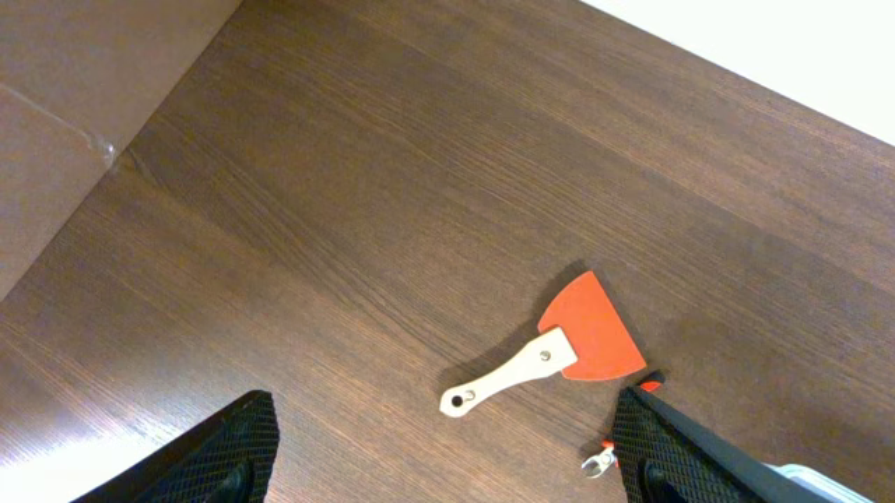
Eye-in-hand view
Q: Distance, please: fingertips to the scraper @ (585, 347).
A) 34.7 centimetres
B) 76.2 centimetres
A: A
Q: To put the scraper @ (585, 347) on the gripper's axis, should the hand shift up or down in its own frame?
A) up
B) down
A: B
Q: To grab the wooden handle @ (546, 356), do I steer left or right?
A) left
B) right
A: B
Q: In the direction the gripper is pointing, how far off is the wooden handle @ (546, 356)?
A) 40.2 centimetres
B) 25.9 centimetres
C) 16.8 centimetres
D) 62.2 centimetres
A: B
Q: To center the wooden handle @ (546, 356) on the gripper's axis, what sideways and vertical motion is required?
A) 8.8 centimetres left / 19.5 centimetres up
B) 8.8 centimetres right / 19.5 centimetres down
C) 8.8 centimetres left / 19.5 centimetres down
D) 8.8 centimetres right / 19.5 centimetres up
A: B
